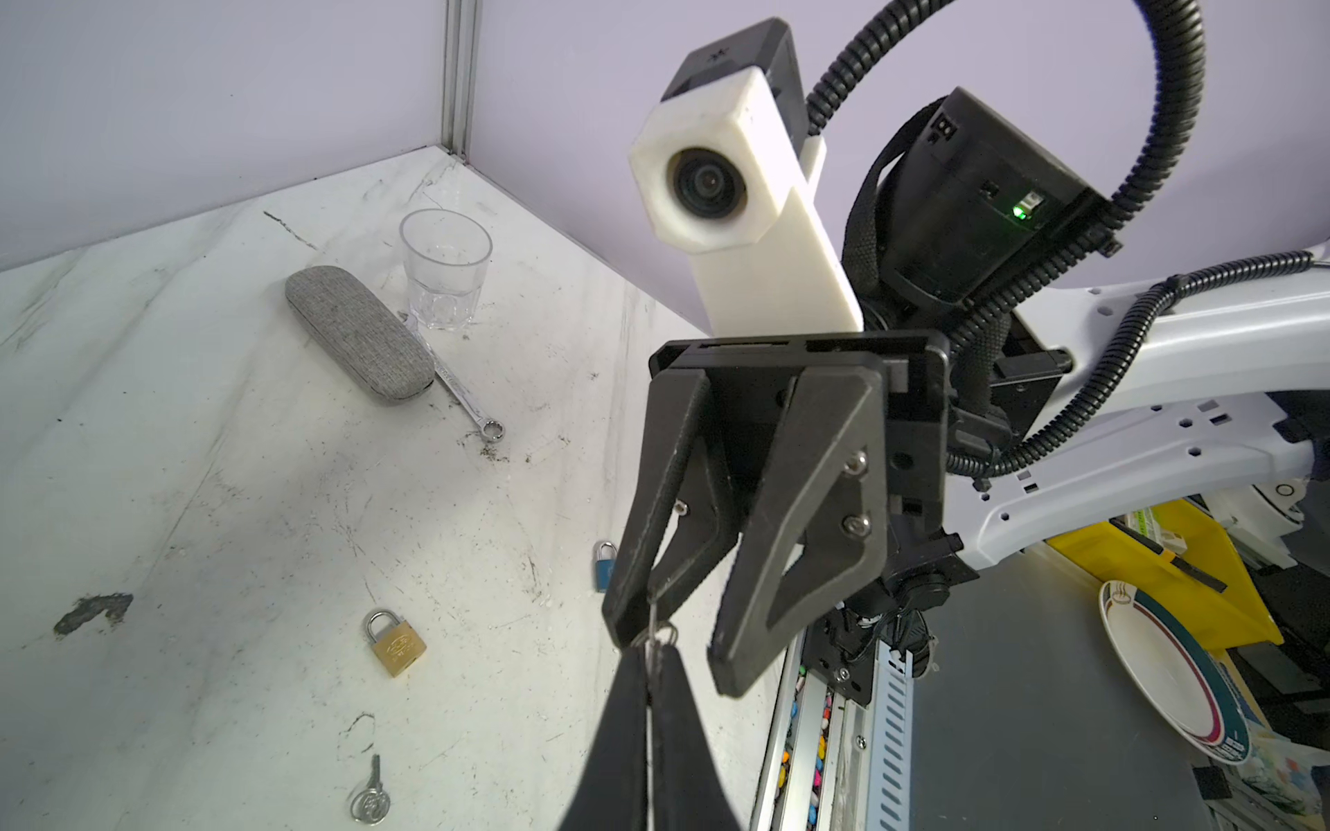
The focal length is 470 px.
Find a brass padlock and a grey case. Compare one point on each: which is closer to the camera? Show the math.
Brass padlock: pixel (399, 645), depth ≈ 32.0 cm
Grey case: pixel (353, 324), depth ≈ 42.3 cm
Compare the depths: 32.0 < 42.3
Closer: brass padlock
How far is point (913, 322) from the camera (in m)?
0.192
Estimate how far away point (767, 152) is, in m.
0.111
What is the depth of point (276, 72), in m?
0.483
